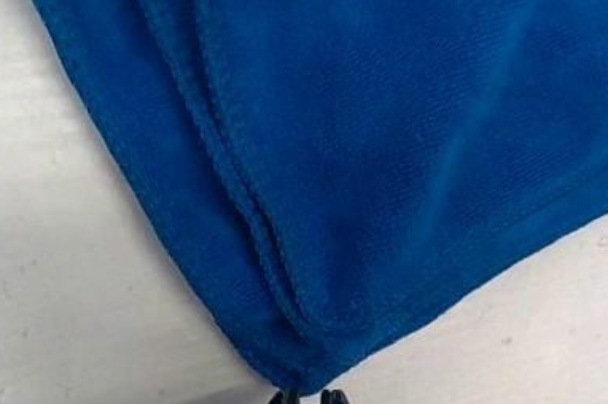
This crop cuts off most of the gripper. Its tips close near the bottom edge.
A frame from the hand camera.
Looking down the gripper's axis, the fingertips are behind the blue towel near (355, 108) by 5.2cm.
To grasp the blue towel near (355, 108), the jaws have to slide right.
